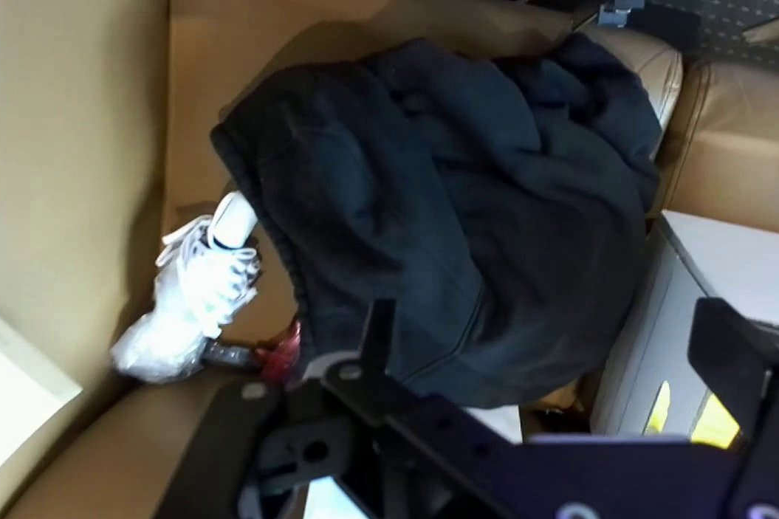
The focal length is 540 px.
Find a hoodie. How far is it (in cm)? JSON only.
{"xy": [444, 221], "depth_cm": 48.1}
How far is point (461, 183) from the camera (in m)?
0.500
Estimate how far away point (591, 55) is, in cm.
54.7
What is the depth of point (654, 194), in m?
0.553
